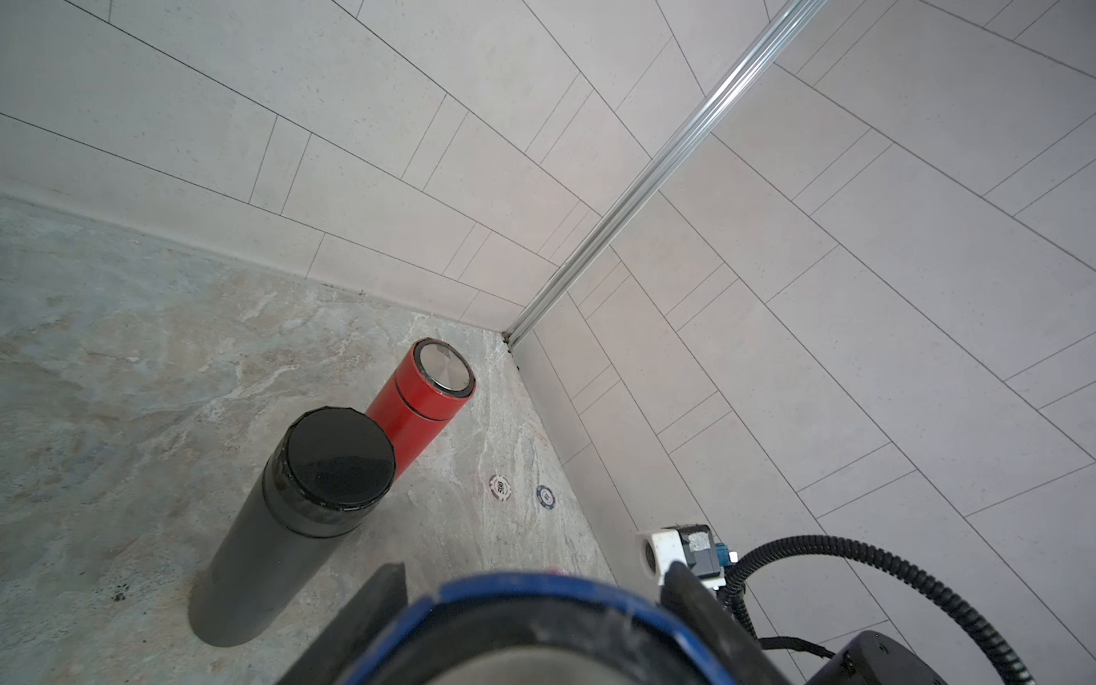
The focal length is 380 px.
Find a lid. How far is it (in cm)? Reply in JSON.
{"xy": [340, 455], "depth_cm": 21.4}
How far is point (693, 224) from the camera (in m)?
0.68
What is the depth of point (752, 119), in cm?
63.1
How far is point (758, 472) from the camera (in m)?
0.57
